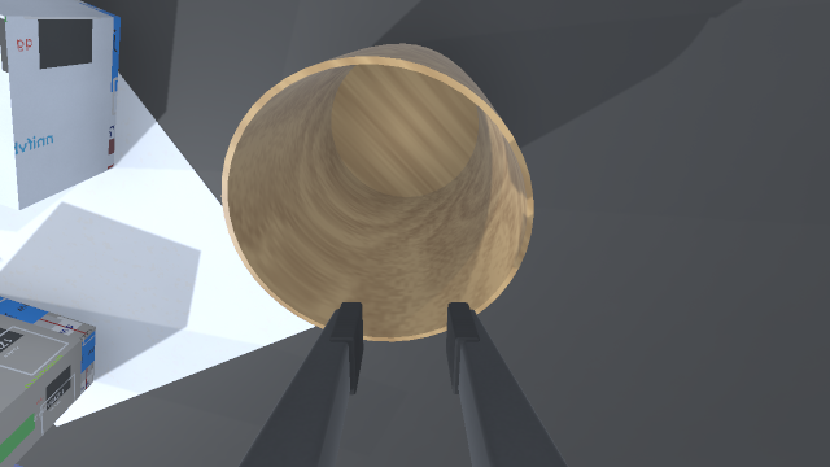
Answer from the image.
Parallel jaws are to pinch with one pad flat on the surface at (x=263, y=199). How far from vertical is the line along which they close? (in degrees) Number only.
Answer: 90
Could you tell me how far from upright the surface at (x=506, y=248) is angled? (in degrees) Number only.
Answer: 0
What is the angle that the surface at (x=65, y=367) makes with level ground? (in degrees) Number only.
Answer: 90
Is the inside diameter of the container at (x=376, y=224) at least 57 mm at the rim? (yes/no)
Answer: Yes
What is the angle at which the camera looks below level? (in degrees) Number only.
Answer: 62
